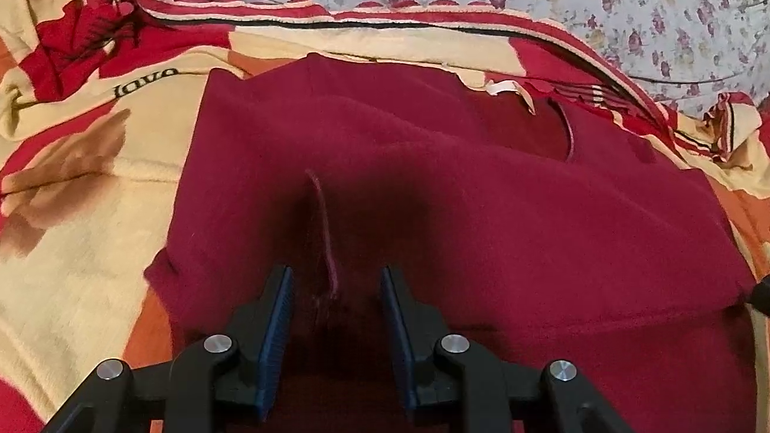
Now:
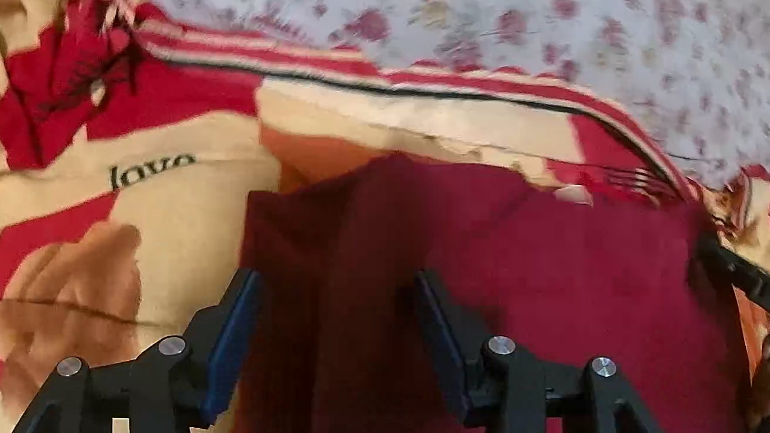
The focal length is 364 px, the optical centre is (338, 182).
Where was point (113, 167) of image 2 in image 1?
[116, 86]
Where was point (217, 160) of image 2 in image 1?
[195, 71]
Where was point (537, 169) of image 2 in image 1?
[476, 80]
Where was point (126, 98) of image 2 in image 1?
[130, 49]
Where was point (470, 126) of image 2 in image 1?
[410, 47]
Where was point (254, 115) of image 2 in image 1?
[227, 47]
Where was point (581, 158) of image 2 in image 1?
[523, 72]
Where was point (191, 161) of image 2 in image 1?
[175, 72]
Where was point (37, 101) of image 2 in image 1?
[61, 54]
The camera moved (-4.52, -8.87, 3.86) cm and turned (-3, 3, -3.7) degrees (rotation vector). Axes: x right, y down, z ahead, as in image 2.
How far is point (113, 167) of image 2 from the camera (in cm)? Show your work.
In image 1: (116, 86)
Lens distortion: too large to triangulate
Estimated depth ≈ 18.6 cm
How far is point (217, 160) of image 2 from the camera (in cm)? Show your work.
In image 1: (195, 71)
Lens distortion: too large to triangulate
Estimated depth ≈ 19.7 cm
